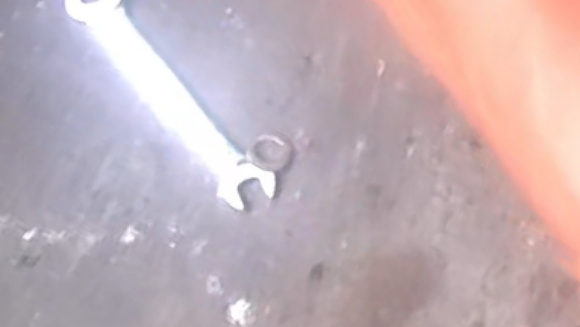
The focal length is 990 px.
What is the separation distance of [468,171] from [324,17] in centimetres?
10.6

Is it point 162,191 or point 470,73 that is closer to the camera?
point 470,73

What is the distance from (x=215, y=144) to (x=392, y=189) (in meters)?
0.090

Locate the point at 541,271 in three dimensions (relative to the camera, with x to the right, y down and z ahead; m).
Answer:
(0.121, 0.052, 0.481)

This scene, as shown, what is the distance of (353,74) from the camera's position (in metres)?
0.498

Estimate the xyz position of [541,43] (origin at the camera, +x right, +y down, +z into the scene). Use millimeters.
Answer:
(58, -28, 228)

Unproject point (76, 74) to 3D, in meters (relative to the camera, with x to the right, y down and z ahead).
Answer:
(-0.108, -0.045, 0.504)

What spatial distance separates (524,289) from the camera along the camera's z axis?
1.575ft

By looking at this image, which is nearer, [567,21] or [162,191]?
[567,21]

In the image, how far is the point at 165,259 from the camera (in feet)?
1.593

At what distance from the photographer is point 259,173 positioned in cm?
48.8

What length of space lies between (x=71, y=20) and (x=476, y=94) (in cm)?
30.8

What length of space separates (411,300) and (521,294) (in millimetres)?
53

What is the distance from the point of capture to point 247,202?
0.488 metres

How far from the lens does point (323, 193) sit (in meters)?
0.489

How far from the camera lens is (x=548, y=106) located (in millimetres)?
229

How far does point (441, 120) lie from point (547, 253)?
0.082m

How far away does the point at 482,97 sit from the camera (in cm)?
24.8

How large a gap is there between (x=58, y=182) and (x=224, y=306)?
0.103m

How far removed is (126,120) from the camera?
500mm

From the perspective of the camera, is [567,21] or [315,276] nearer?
[567,21]
